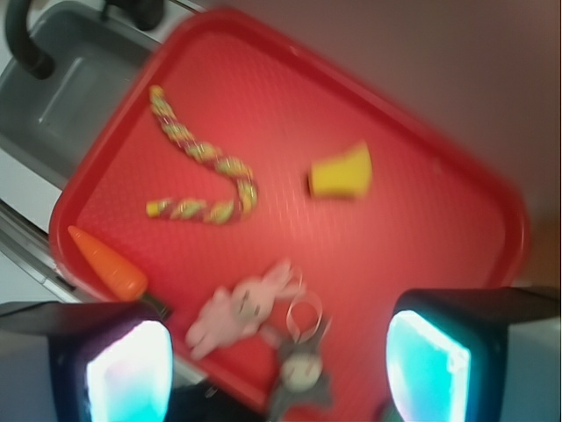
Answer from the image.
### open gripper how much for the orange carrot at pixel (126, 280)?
0.025m

